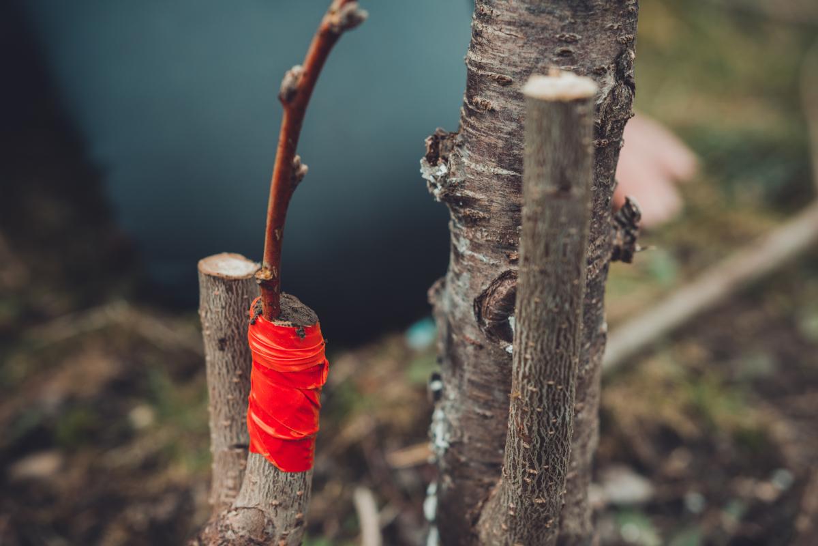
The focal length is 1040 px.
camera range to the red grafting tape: 0.360 m.
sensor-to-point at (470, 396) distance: 0.412 m.
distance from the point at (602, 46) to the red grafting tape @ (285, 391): 0.159 m.
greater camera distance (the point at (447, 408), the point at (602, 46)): The point at (447, 408).
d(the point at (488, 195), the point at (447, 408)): 0.102 m.
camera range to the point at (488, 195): 0.371 m.
